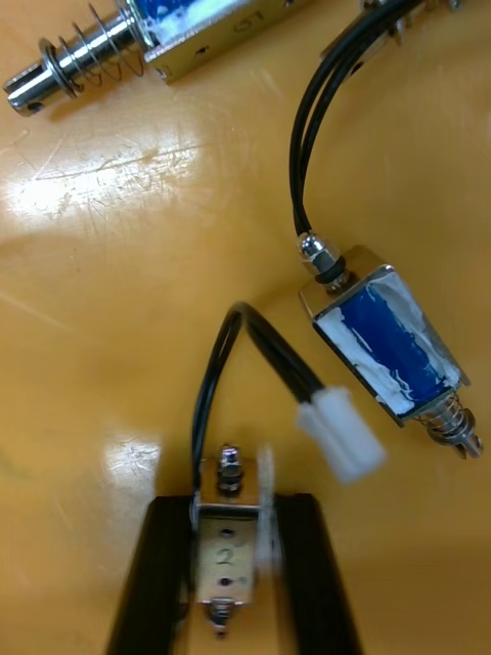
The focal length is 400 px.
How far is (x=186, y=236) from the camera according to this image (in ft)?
0.26

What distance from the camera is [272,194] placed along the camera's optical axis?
75mm

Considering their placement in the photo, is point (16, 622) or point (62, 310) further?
point (16, 622)

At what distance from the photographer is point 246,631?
115mm

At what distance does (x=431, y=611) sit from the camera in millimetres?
109

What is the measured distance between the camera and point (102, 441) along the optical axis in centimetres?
9.5

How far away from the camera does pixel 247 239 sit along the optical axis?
0.256 ft

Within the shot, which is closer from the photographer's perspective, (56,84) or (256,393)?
(56,84)

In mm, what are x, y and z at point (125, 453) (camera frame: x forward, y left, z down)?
(96, 26, 33)

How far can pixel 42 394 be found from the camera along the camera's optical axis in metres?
0.09

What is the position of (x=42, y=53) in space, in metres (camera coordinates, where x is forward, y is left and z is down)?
(0.061, 0.030, -0.041)

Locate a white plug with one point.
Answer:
(341,435)

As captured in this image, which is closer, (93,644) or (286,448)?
(286,448)

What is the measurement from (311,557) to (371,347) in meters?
0.04

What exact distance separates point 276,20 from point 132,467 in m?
0.10

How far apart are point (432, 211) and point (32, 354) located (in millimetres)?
87

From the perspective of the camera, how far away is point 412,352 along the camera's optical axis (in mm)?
70

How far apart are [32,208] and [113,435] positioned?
0.174 ft
